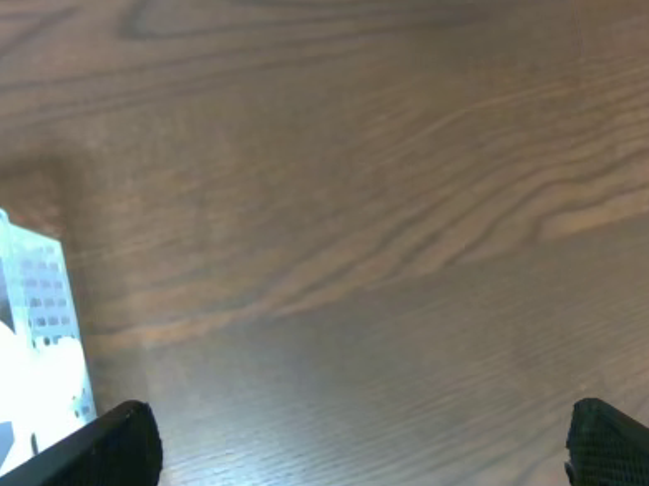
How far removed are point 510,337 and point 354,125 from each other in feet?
0.69

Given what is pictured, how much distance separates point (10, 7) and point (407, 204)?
0.36 meters

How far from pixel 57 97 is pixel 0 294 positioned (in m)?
0.16

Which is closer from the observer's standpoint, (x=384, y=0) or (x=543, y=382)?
(x=543, y=382)

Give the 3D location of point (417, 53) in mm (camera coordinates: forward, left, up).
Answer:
(445, -78, 157)

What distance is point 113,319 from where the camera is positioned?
0.43 metres

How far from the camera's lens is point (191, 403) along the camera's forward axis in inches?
16.55

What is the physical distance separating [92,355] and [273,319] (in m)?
0.14

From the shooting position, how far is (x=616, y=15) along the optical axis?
444 mm

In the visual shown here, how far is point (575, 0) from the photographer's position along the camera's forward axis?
17.56 inches

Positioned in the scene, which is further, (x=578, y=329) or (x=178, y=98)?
(x=178, y=98)

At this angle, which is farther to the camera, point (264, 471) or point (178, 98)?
point (178, 98)

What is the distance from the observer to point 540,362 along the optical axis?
41.6 cm

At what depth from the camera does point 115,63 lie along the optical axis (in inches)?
17.71

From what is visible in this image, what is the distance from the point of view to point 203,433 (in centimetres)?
41.8

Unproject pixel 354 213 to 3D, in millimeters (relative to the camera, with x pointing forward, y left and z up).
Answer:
(432, -25, 24)

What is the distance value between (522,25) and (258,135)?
240 mm

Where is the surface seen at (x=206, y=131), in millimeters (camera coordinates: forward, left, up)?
(442, 94, 90)

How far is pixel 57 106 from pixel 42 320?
0.18 metres

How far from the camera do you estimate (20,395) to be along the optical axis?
416mm

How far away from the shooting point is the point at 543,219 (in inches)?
16.84
